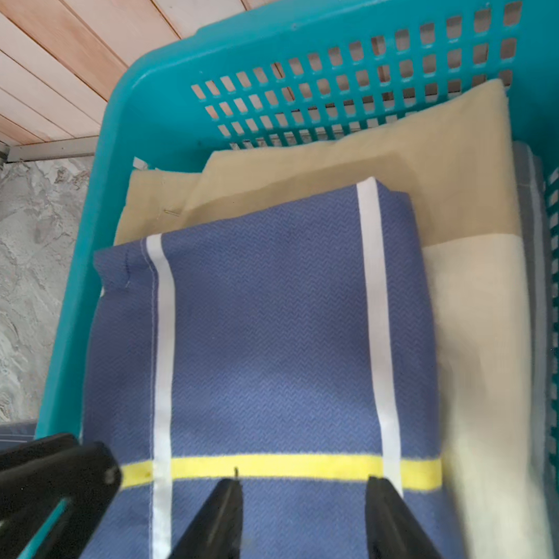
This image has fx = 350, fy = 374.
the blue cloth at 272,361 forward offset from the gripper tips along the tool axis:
2 inches.
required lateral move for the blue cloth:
Left.
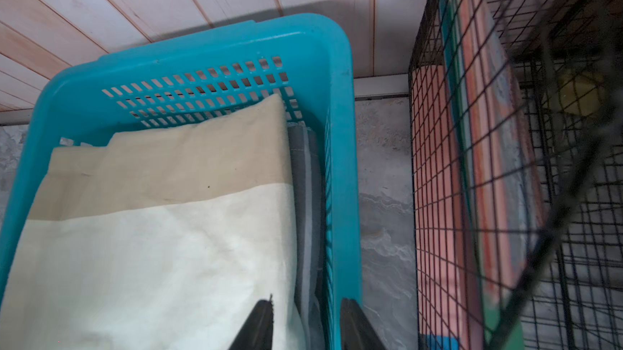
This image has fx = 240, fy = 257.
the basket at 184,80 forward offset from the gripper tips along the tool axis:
5 inches.
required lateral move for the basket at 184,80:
Left.
